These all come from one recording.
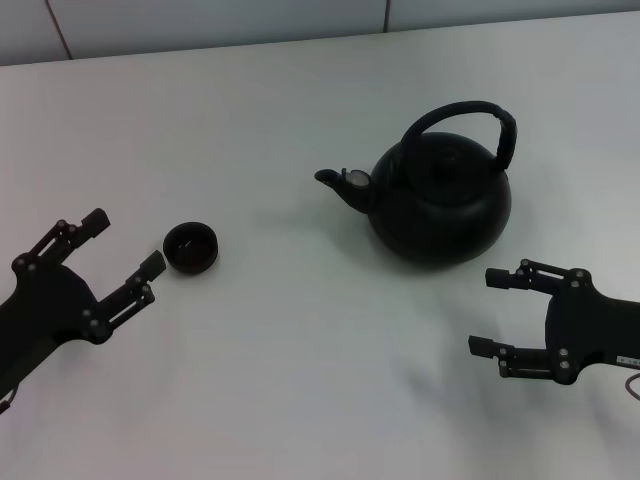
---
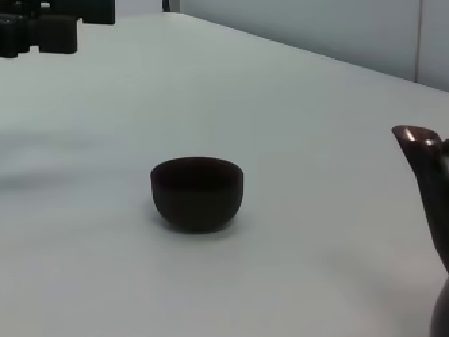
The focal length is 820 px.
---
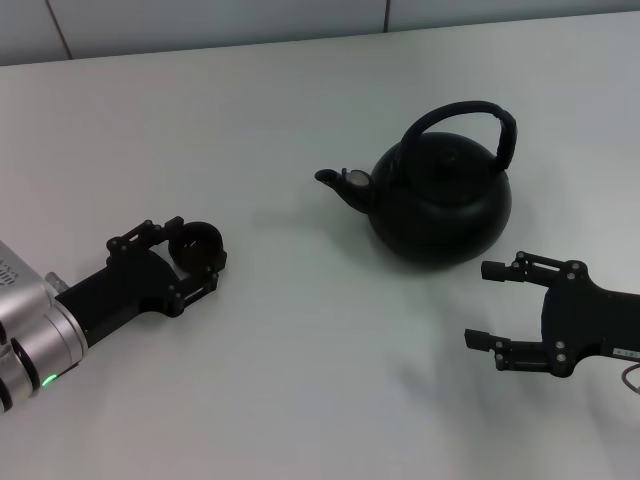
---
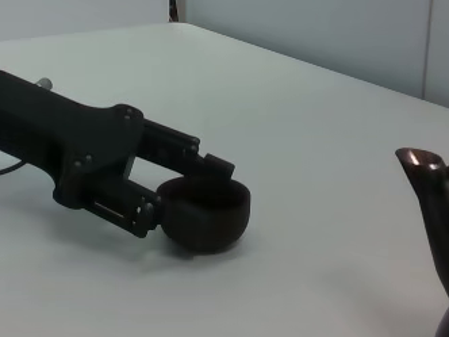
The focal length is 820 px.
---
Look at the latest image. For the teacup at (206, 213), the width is 4.8 cm.
